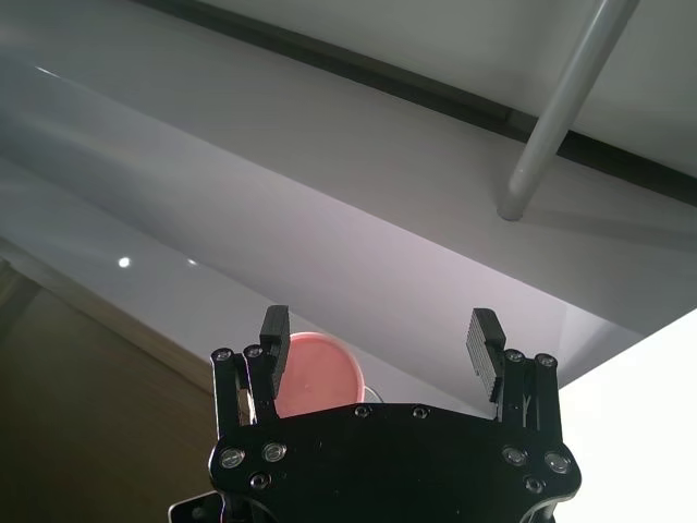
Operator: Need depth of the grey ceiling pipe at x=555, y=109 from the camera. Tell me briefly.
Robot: Roughly 61.6 cm.
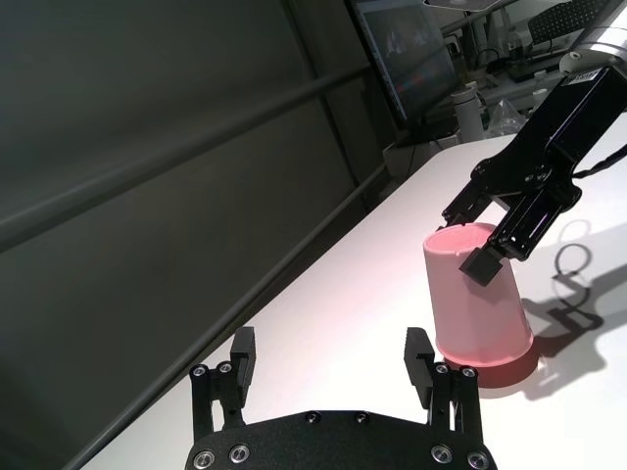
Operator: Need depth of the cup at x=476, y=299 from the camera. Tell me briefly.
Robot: Roughly 25.1 cm.
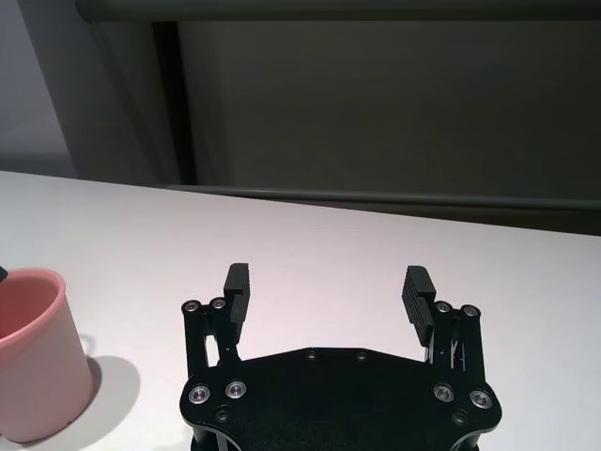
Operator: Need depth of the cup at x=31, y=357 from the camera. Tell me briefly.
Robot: Roughly 18.9 cm.
